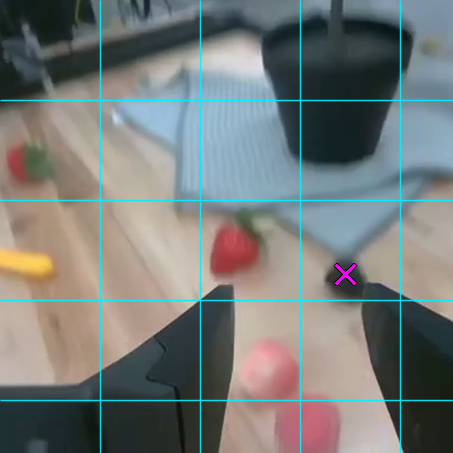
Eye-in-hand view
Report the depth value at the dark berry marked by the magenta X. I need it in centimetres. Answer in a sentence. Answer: Seen from the camera, the dark berry marked by the magenta X lies at a depth of 24.8cm.
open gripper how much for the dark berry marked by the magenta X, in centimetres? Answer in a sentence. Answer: To fit around the dark berry marked by the magenta X, the fingers should spread 2.3cm.
